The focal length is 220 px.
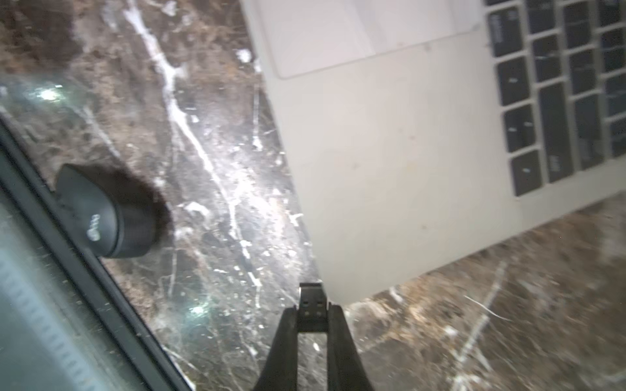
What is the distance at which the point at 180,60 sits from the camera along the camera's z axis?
160 mm

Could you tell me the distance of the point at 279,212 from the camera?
0.553 ft

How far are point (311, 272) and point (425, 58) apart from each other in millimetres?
152

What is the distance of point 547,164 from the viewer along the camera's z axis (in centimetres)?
12.6

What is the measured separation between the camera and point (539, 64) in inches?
4.58

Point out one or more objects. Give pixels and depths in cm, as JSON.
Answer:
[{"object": "black wireless mouse", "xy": [105, 213], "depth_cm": 16.2}, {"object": "wireless mouse receiver", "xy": [310, 298], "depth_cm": 9.7}]

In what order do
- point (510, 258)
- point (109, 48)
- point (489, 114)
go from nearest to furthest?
point (489, 114) → point (510, 258) → point (109, 48)

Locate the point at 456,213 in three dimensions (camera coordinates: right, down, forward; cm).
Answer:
(9.3, 1.2, 14.0)

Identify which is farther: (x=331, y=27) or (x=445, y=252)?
(x=445, y=252)

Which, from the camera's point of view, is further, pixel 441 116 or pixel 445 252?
pixel 445 252

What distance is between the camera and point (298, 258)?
6.81 inches

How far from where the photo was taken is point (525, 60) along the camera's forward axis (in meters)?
0.117

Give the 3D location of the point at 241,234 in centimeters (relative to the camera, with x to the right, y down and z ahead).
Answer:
(-5.8, 3.1, 17.8)

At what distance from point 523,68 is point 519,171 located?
53 millimetres

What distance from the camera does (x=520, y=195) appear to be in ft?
0.437

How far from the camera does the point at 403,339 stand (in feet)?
0.560

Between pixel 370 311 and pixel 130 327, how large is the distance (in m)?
0.237

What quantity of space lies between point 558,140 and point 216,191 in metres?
0.222
